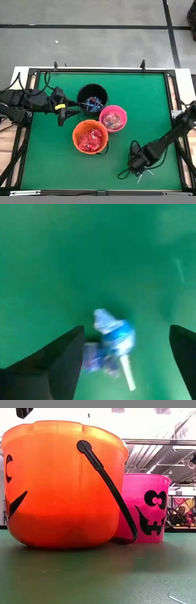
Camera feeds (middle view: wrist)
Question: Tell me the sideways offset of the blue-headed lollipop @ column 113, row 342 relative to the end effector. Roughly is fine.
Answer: Left 11 millimeters

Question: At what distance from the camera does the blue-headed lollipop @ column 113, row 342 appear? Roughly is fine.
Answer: 115 millimeters

